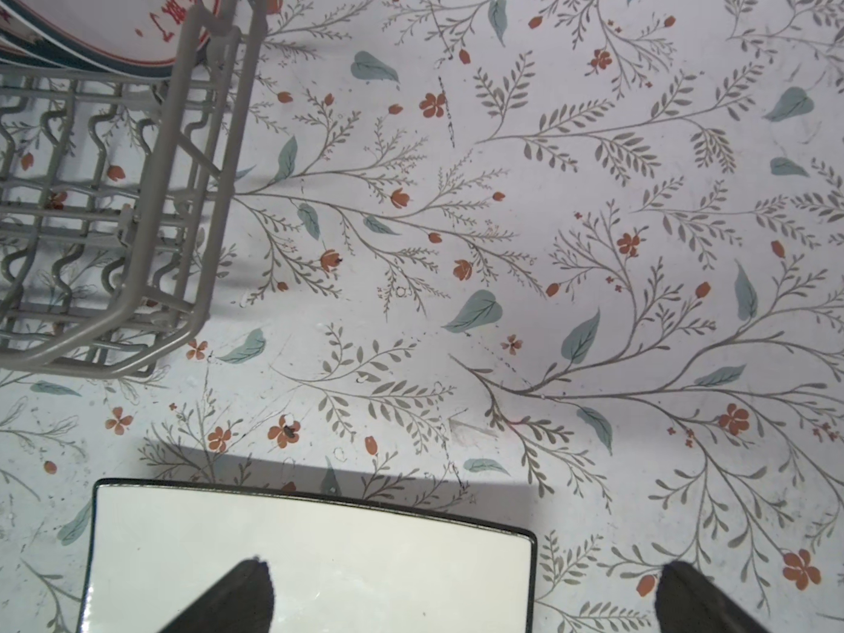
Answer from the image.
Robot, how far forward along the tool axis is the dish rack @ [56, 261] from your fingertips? 16.3 cm
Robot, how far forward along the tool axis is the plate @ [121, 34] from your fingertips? 19.3 cm
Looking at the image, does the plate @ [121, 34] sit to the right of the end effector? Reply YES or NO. NO
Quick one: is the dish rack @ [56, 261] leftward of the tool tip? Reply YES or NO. YES
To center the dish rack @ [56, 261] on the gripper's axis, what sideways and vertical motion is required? left: 22.4 cm, then up: 2.9 cm
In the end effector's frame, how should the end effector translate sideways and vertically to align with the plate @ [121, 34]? left: 17.2 cm, then up: 13.1 cm
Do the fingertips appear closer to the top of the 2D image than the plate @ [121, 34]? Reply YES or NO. NO
